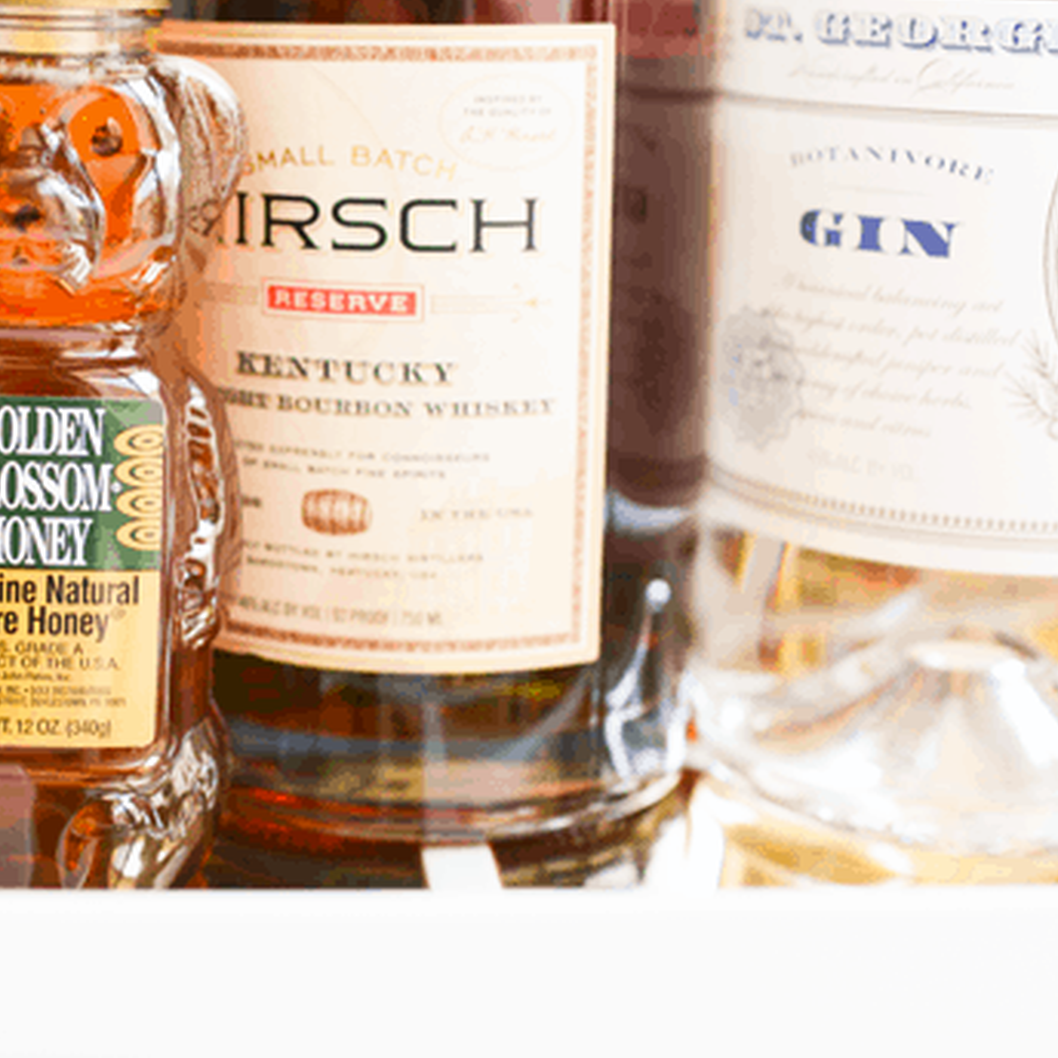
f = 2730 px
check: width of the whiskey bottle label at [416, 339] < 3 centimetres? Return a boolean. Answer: false
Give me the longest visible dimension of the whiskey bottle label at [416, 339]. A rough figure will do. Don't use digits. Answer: eleven centimetres
